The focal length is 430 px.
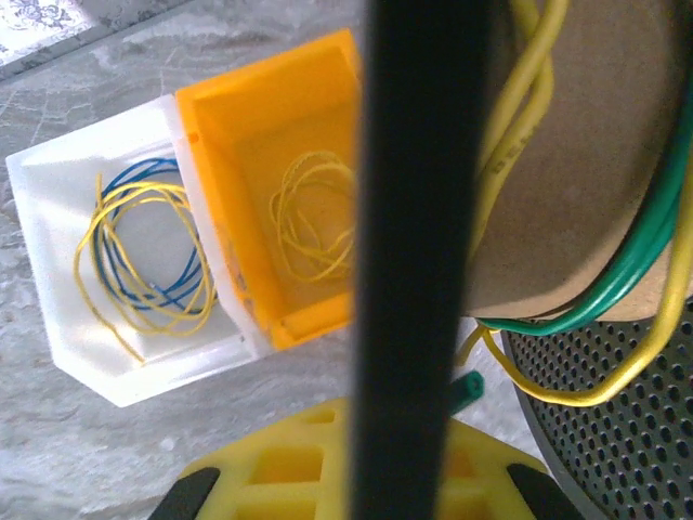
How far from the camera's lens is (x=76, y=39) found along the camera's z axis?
0.373 m

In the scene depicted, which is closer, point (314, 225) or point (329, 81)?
point (329, 81)

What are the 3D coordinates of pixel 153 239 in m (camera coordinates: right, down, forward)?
(-0.152, -0.016, 0.324)

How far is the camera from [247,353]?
0.294 metres

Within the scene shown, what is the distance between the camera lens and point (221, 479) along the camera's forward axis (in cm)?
6.1

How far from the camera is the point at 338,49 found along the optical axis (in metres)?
0.266

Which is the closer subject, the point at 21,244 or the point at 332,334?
the point at 332,334

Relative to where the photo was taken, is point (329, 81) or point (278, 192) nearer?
point (329, 81)

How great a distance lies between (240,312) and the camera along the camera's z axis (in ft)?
0.858

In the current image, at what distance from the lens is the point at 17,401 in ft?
1.122

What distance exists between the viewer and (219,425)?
0.327 meters

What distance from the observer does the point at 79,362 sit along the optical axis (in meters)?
0.270

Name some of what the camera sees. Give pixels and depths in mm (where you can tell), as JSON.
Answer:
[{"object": "orange bin", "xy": [255, 130], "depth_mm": 315}, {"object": "brown core", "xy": [574, 163]}, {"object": "perforated flange", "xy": [617, 433]}, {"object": "white bin", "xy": [54, 184], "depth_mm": 287}]

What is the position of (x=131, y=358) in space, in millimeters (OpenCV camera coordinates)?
(-162, 72, 310)

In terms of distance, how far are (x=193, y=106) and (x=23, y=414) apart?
28.6 cm

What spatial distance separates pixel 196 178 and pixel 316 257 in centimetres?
9.9

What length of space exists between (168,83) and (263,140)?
10.8cm

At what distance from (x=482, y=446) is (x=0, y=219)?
0.438m
